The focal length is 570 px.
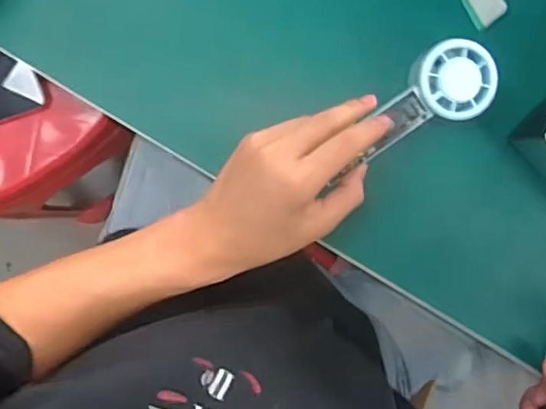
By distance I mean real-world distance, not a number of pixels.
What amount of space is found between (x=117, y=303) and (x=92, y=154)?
1.521 ft

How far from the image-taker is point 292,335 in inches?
17.26

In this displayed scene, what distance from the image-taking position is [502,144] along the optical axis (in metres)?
0.449

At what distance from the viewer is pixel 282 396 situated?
34.1 centimetres

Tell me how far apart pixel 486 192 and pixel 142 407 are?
0.321 meters

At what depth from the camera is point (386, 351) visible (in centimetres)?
63.9

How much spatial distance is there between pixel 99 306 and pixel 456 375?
1.000 m

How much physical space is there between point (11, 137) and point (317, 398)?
582 mm

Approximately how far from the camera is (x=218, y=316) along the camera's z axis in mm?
403

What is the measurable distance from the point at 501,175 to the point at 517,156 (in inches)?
0.82

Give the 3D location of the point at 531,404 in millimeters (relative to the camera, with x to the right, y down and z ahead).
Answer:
(213, 166, 445)

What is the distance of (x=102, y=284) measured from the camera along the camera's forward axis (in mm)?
395

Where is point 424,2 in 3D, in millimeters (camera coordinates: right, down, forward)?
(132, -176, 467)

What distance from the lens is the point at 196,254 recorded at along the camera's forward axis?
396 millimetres

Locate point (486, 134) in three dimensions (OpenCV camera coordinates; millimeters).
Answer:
(183, -59, 456)

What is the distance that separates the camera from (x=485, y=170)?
0.461m

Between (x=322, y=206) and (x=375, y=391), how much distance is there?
13.8 centimetres

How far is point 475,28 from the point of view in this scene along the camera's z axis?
1.449ft
